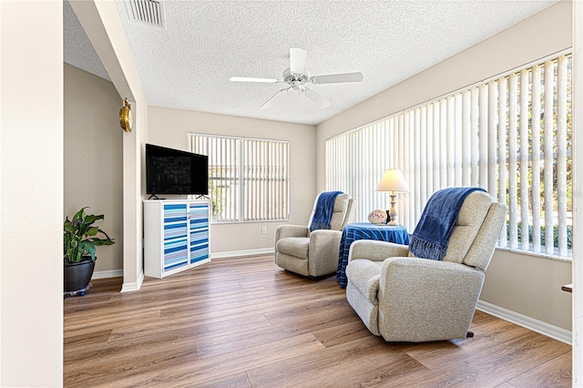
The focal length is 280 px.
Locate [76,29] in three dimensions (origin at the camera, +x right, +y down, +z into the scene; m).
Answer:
(-1.93, -1.48, 2.53)

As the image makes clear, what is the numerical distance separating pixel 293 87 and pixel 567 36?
6.88ft

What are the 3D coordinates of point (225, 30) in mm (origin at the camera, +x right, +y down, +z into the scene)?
(-550, -1363, 2348)

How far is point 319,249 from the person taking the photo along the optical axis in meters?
3.38

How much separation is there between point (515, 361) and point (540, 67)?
2118mm

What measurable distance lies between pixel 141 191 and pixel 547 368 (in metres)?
4.03

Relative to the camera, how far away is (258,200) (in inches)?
199

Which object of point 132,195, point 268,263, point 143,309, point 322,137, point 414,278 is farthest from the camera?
point 322,137

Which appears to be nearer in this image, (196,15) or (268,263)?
(196,15)

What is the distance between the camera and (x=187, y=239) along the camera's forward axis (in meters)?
3.88

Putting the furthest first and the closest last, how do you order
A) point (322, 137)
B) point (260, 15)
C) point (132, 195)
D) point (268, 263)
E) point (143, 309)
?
point (322, 137), point (268, 263), point (132, 195), point (143, 309), point (260, 15)

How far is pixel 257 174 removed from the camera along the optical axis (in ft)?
16.5

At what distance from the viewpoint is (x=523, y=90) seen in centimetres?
226

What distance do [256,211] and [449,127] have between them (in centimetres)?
327

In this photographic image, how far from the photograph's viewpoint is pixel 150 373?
63.8 inches

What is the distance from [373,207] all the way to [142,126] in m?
3.34

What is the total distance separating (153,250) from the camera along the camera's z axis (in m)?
3.47

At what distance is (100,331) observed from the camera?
215 cm

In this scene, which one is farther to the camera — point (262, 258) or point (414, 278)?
point (262, 258)

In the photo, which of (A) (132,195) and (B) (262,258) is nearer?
(A) (132,195)

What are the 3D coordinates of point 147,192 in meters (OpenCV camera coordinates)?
(-1.88, -0.02, 3.66)

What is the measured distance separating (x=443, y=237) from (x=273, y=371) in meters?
1.47

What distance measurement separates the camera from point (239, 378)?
157 centimetres
